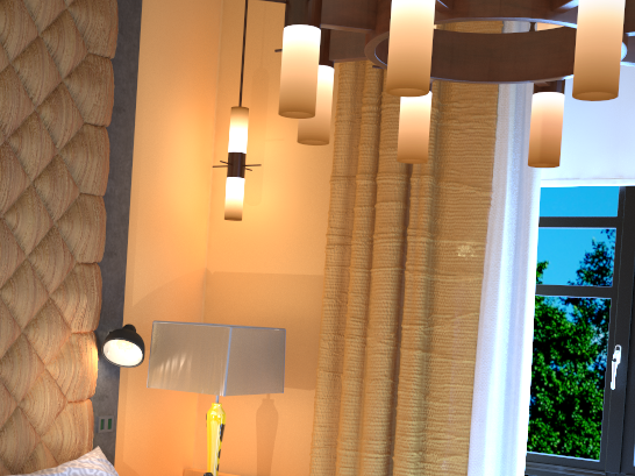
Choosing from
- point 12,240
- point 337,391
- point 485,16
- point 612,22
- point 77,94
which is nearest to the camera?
point 612,22

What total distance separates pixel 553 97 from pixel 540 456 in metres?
2.13

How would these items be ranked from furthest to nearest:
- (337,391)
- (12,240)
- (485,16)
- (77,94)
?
(337,391) → (77,94) → (12,240) → (485,16)

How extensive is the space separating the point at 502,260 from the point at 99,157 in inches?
68.3

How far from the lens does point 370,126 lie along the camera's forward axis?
4633 mm

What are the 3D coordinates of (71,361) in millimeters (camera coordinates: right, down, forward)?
(-1022, 509, 4203)

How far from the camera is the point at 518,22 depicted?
4454mm

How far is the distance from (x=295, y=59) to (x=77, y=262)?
2153 mm

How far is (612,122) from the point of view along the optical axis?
180 inches

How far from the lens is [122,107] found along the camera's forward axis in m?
4.56

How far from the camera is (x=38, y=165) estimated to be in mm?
4046

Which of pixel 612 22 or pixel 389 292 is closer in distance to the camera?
pixel 612 22

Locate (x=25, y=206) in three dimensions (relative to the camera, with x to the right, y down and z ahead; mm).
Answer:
(-1142, -126, 3983)

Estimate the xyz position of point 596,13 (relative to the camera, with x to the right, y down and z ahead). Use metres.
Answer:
(0.53, -0.43, 2.11)

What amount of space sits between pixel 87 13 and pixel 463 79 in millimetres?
2008

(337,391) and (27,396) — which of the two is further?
(337,391)

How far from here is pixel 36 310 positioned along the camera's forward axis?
404 centimetres

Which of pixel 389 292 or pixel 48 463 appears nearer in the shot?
pixel 48 463

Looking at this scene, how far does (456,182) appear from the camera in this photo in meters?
4.47

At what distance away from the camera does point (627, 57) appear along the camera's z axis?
269 cm

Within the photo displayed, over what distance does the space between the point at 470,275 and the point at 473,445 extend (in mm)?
709

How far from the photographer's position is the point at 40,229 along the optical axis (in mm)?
4041

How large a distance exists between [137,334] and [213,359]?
348mm
